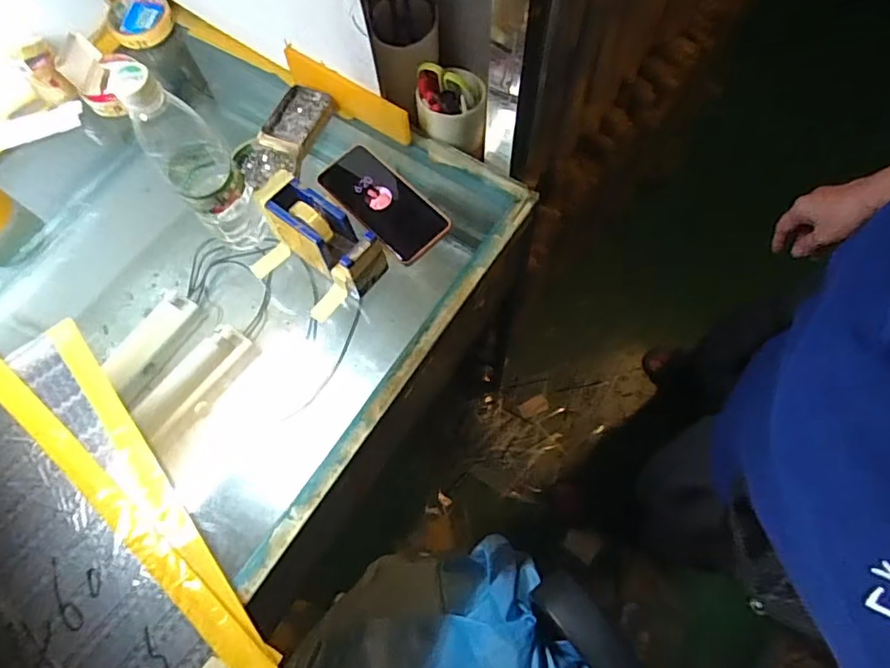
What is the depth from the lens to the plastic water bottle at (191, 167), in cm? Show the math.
Opposite edges: (113, 63), (264, 245)
Physical size across the view ≈ 22.9 cm
Size in pixels = √((264 − 113)² + (245 − 63)²) = 236 px
Focal length ≈ 550 px
Distance from the camera = focal length × physical size / size in pixels = 550 × 22.9 / 236 = 53.4 cm
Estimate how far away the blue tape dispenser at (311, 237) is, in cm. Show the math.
Opposite edges: (255, 194), (374, 285)
Physical size across the view ≈ 15.9 cm
Size in pixels = √((374 − 255)² + (285 − 194)²) = 150 px
Distance from the camera = focal length × physical size / size in pixels = 550 × 15.9 / 150 = 58.3 cm
